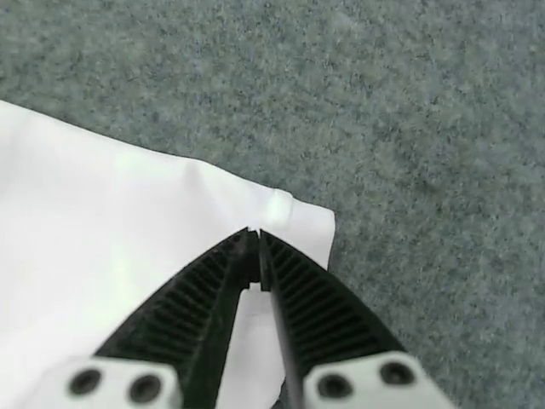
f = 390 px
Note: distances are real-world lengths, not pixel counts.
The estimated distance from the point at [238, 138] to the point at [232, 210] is 3.2 centimetres.
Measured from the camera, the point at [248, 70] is 17.2 centimetres away.
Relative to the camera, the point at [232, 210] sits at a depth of 16.2 centimetres.
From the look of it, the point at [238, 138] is 16.7 centimetres from the camera.
